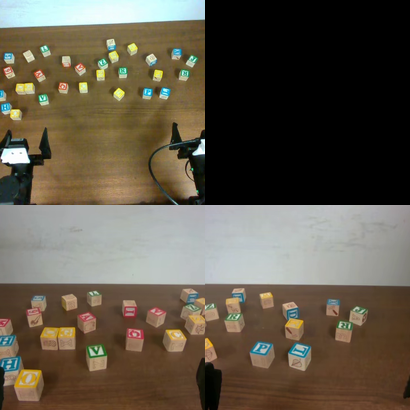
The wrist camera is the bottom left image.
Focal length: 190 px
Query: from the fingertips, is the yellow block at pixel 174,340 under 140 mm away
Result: no
